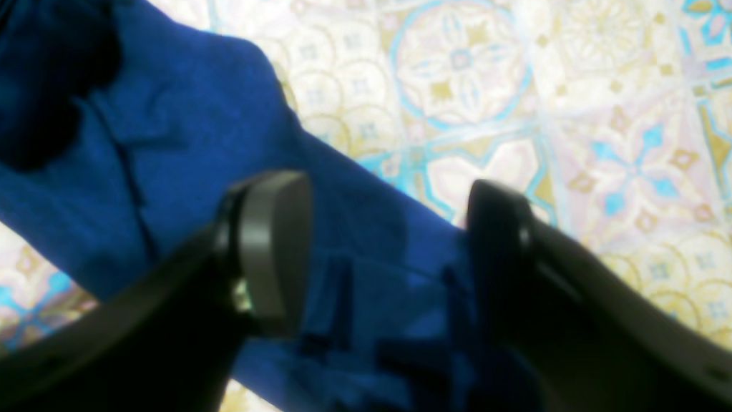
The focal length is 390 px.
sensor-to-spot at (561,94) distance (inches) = 9
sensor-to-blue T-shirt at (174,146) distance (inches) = 8
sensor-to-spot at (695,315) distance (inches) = 8
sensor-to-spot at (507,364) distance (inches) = 7
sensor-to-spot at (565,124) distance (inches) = 9
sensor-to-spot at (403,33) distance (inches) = 10
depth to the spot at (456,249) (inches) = 9
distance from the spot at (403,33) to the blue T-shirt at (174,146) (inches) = 6
